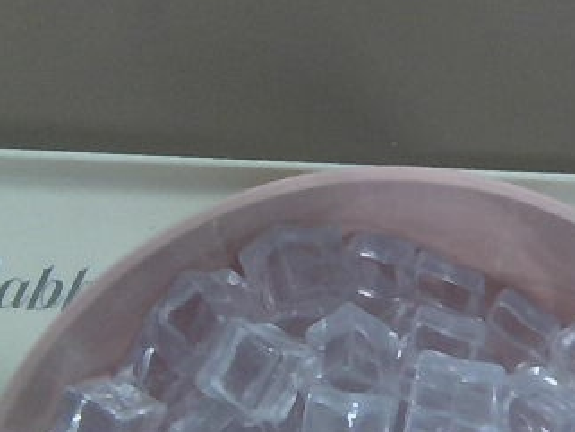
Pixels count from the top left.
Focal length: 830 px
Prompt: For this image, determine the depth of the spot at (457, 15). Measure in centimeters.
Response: About 28.7 centimetres

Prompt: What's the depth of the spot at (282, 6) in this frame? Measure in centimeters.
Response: About 29.0 centimetres

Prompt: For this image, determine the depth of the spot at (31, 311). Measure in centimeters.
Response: About 29.3 centimetres

